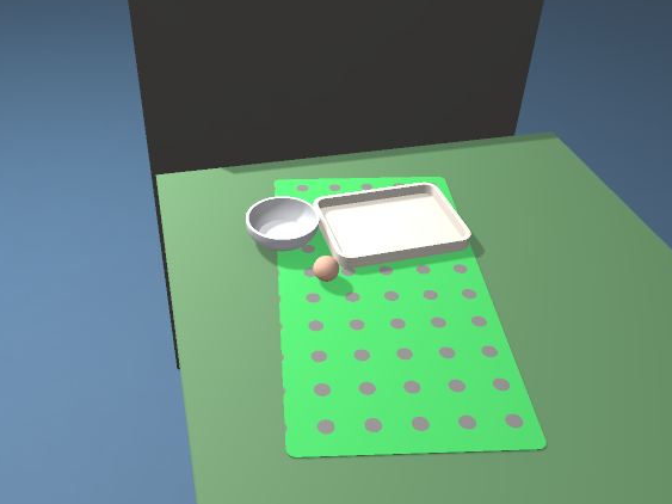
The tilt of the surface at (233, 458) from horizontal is 0 deg.
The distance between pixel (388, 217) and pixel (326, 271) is 20.9 cm.
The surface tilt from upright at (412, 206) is 90 deg.
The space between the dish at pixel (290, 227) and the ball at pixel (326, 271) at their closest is 4.8 cm.
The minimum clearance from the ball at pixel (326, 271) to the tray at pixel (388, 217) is 1.8 cm.
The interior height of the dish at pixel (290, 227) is 3.5 cm.
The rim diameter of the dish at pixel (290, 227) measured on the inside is 11.1 cm.
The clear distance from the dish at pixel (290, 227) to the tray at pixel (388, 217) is 0.7 cm.
